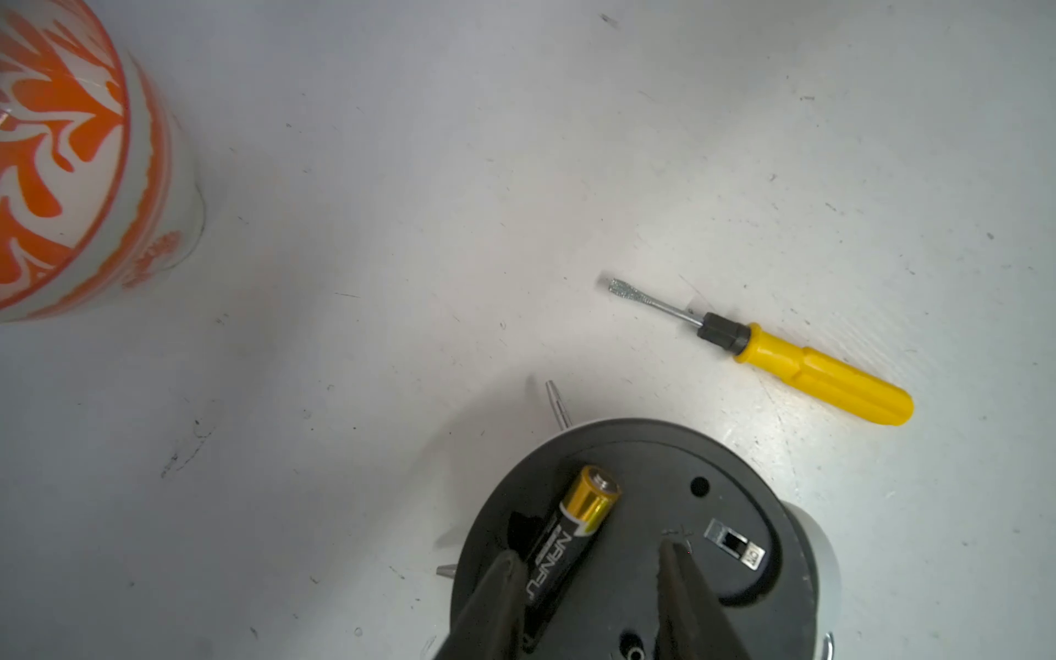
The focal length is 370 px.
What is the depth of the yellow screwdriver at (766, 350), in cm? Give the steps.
Real size ~ 14.6 cm
Endpoints: (611, 280), (910, 416)
Size in pixels = sqrt((910 - 611)**2 + (416 - 280)**2) = 328 px
Distance from the camera = focal length * real size / size in pixels = 370 * 14.6 / 328 = 16.5 cm
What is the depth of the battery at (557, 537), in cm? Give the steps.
Real size ~ 1.6 cm
Endpoints: (542, 528), (582, 553)
Size in pixels = sqrt((582 - 542)**2 + (553 - 528)**2) = 47 px
Distance from the camera = focal length * real size / size in pixels = 370 * 1.6 / 47 = 12.6 cm
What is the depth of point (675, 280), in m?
0.177
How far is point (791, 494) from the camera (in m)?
0.174
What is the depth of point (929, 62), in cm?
18.3
